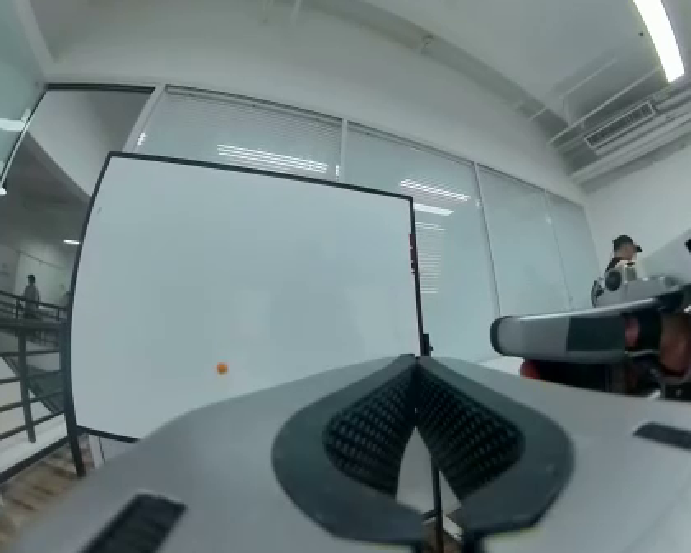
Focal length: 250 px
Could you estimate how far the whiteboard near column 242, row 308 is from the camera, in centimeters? Roughly 80.2 centimeters from the viewpoint.
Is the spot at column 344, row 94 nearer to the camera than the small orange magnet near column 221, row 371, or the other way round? Going with the small orange magnet near column 221, row 371.
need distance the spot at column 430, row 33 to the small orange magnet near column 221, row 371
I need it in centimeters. About 275.1 centimeters, straight-line.
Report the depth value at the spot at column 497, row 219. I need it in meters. Around 1.642 meters.
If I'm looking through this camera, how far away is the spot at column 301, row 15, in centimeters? That's 141.4 centimeters.
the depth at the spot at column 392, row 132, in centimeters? It's 146.1 centimeters away.
